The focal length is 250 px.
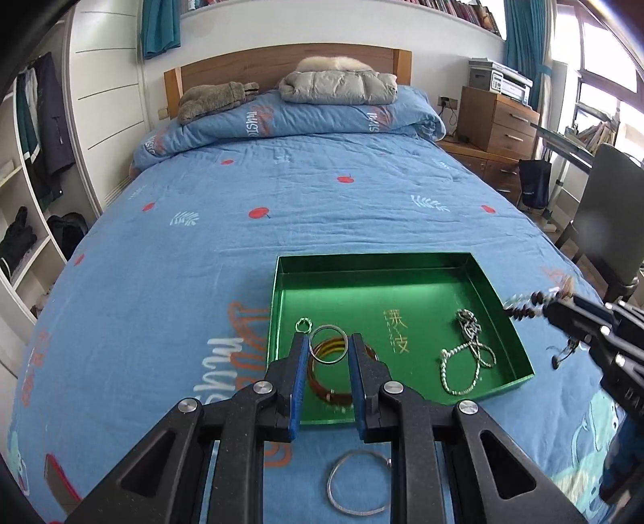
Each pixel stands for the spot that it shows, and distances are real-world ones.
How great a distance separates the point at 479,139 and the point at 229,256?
171.3 centimetres

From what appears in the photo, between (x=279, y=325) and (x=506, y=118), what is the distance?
69.99 inches

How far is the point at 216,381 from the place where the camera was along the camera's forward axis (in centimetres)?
23.9

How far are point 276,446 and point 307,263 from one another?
0.24 metres

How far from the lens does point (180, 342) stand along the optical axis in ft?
0.90

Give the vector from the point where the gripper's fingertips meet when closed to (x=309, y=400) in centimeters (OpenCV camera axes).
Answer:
(-1.8, 9.2, 9.7)

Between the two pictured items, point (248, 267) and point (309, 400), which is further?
point (248, 267)

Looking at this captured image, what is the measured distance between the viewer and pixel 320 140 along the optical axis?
903 millimetres

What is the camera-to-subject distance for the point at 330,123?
0.96 meters

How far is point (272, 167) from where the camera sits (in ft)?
2.26

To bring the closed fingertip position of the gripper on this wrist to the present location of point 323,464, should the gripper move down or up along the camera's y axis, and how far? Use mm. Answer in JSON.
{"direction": "down", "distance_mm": 143}

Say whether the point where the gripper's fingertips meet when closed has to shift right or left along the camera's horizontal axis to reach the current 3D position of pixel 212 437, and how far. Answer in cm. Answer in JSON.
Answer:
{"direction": "left", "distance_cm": 3.6}

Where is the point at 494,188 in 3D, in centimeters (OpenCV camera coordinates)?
(119.8, -61.5, 141.1)

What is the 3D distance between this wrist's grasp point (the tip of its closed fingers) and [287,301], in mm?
198

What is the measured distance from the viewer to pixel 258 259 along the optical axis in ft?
1.25

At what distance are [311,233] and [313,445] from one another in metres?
0.34

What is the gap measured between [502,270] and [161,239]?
0.68 metres

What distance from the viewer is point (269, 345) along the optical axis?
243mm

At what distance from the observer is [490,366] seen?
0.795 ft

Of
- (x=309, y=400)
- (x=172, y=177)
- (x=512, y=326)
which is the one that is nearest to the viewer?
(x=309, y=400)

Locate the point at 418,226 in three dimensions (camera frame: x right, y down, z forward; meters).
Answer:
(0.182, -0.096, 0.468)

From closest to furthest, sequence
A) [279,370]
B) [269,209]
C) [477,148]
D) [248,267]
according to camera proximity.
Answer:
1. [279,370]
2. [248,267]
3. [269,209]
4. [477,148]

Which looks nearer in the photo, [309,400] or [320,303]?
[309,400]

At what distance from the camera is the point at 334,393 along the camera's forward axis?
0.22m

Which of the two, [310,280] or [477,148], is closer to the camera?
[310,280]

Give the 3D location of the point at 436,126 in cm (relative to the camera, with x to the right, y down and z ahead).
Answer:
(55.9, -76.0, 102.0)

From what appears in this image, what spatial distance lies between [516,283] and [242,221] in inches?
20.81
